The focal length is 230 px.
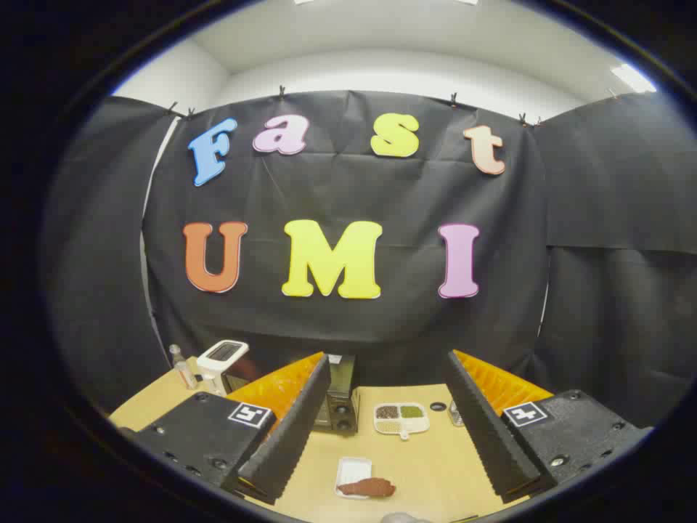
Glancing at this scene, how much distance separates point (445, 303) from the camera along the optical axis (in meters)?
0.764

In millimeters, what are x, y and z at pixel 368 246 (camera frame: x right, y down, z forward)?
(69, -59, 810)

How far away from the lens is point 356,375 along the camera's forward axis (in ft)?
2.005

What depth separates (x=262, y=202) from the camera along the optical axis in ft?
2.711

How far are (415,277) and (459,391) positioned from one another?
708mm

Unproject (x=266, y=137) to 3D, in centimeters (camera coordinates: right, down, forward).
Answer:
(-37.6, -58.8, 80.7)

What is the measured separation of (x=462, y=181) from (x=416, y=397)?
2.958 ft

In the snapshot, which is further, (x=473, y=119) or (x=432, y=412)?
(x=473, y=119)

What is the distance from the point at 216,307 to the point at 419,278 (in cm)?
80.2

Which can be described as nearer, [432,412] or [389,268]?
[432,412]

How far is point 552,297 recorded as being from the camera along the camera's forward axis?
67.6 centimetres

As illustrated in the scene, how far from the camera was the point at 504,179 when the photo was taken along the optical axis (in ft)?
2.396

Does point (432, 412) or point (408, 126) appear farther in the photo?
point (408, 126)

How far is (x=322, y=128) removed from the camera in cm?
79.0

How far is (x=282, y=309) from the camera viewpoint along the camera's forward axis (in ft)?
2.692

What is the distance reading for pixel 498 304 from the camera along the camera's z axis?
2.427 feet

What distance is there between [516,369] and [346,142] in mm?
1317
